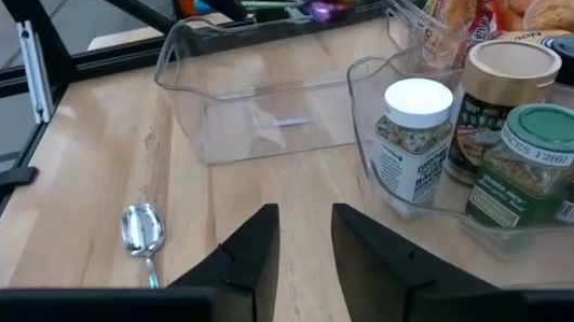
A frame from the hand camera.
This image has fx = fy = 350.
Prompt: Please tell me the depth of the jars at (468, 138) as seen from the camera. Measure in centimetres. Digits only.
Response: 28.9

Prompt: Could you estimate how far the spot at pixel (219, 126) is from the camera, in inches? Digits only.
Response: 16.8

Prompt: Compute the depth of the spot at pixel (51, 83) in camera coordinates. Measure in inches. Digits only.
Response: 20.6

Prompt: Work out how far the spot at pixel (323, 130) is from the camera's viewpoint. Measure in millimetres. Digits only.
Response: 404

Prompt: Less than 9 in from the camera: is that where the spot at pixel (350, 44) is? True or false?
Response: False.

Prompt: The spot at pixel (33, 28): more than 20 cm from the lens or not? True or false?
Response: True.

